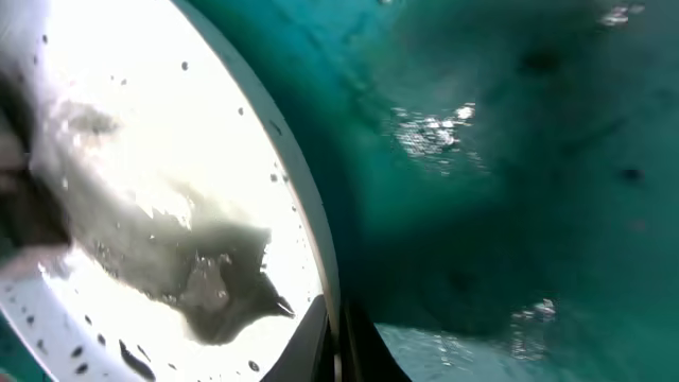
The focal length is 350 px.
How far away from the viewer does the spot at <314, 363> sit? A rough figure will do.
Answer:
about 0.06 metres
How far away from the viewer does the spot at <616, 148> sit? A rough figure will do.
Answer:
about 0.06 metres
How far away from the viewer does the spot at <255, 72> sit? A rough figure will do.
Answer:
about 0.09 metres
